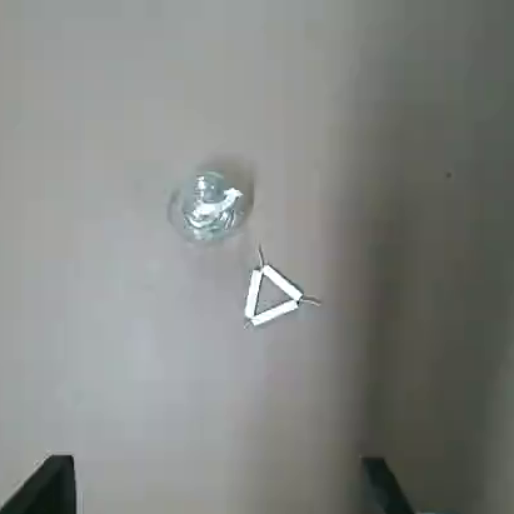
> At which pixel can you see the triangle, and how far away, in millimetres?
(257, 294), 576 millimetres
